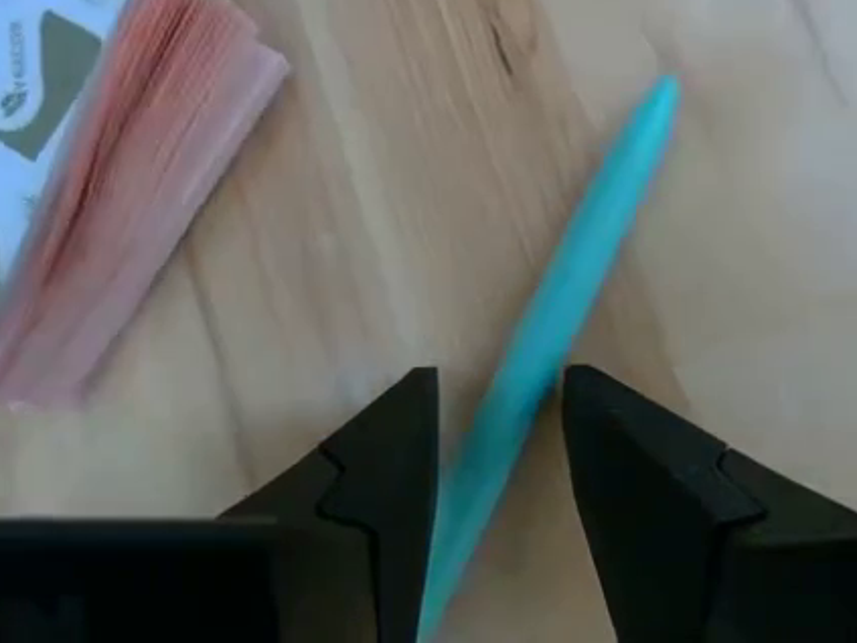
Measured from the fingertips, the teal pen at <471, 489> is 0.016 metres away.
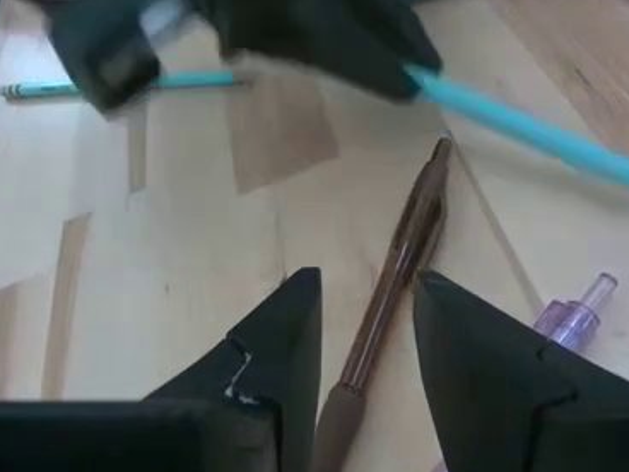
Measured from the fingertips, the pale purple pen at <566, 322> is 0.078 metres away.
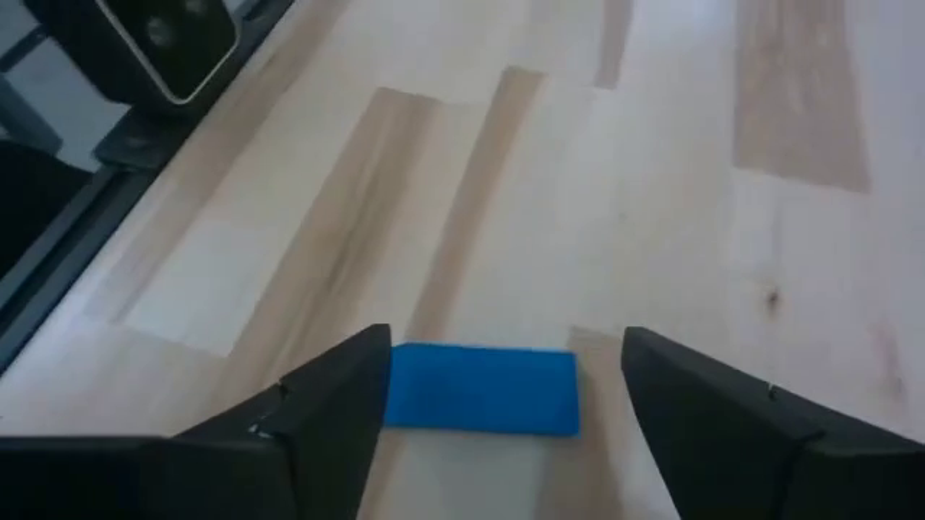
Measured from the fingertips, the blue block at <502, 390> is 0.015 metres away.
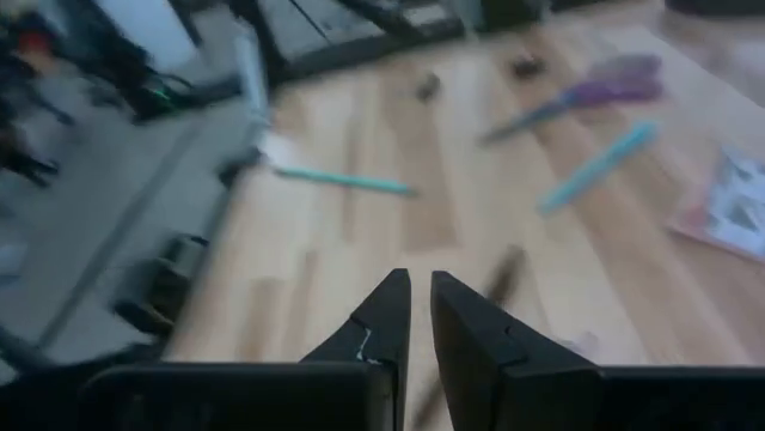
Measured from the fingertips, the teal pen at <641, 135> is 0.317 metres away.
